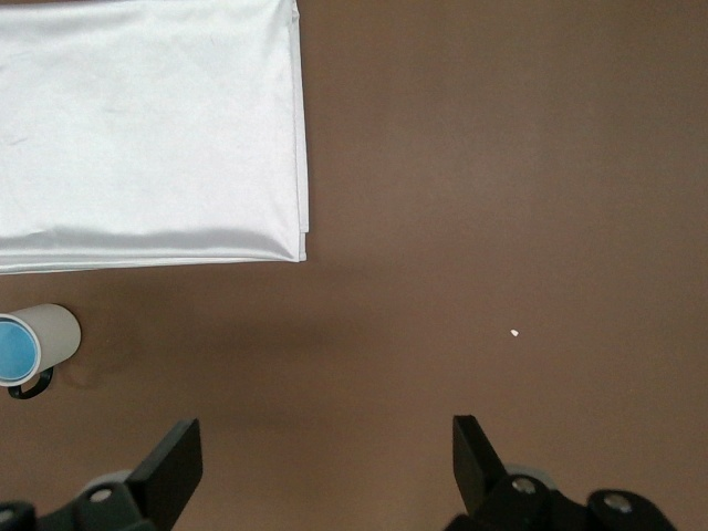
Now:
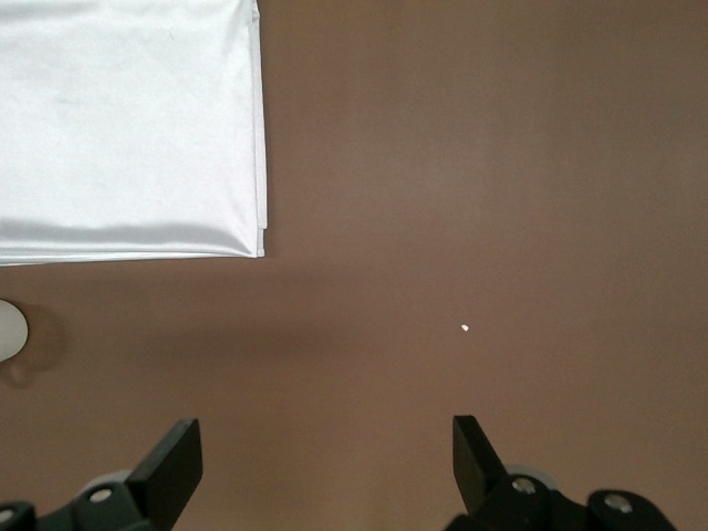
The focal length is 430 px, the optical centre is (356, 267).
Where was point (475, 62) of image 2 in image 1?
[524, 53]
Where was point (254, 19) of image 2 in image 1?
[294, 19]
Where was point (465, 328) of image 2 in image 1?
[510, 332]
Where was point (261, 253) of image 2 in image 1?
[303, 258]
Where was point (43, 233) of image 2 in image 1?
[93, 240]
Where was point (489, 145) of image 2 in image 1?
[539, 141]
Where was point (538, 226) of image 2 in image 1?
[592, 225]
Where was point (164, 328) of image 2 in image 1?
[208, 331]
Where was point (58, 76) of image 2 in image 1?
[105, 86]
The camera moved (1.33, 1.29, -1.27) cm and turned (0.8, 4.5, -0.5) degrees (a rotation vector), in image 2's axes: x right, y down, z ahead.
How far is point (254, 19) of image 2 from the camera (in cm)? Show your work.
Match in image 1: (294, 19)
Lens distortion: small
Corrected for the turn = (294, 19) rotated by (-0.8, -4.5, 0.5) degrees = (262, 23)
Shift in x = 262 - 254 = 8 px, too small to triangulate
Estimated depth ≈ 55.3 cm
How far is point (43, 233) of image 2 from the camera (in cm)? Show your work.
Match in image 1: (93, 240)
Lens distortion: small
Corrected for the turn = (93, 240) rotated by (-0.8, -4.5, 0.5) degrees = (45, 242)
Shift in y = 242 - 233 = 9 px, too small to triangulate
Estimated depth ≈ 57.5 cm
